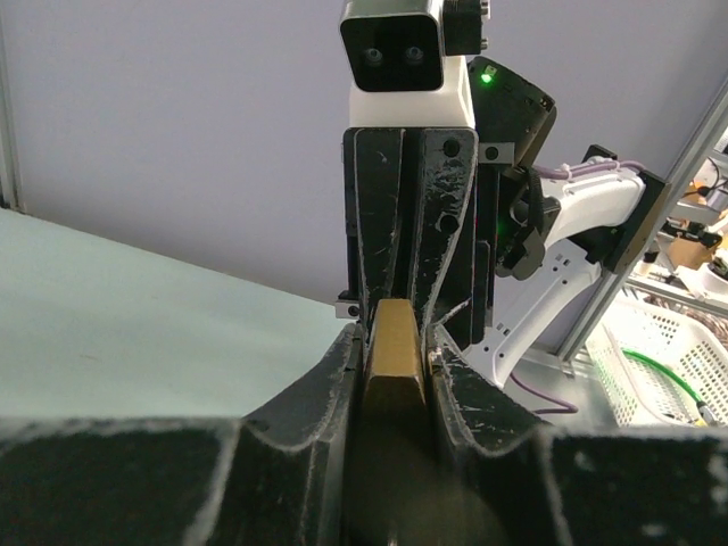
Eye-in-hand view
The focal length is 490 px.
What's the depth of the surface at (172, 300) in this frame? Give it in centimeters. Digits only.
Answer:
75.5
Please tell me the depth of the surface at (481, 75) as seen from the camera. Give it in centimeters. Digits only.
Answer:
27.1
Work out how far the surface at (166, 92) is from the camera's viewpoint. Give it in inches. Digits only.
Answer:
29.8
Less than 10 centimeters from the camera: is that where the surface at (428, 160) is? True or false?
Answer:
false
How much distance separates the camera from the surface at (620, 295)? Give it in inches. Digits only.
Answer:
37.9
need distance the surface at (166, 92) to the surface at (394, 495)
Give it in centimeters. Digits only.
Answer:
79.7
